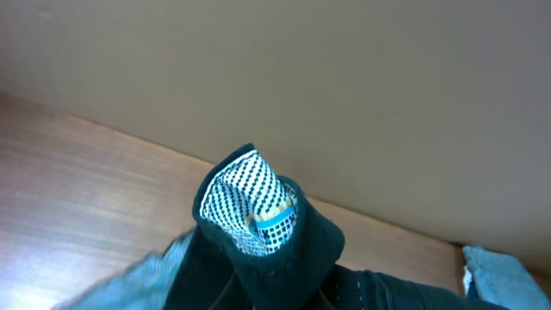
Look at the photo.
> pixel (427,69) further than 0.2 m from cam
yes
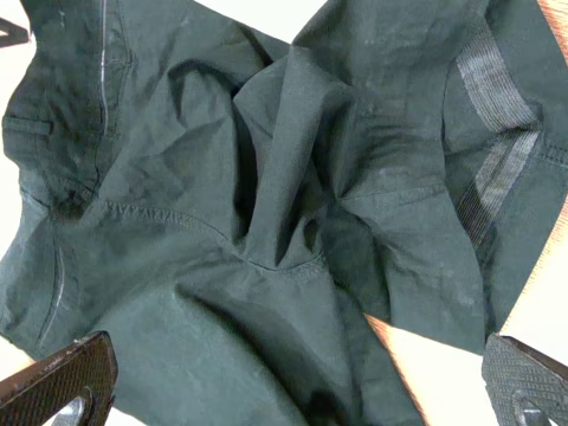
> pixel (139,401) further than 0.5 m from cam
no
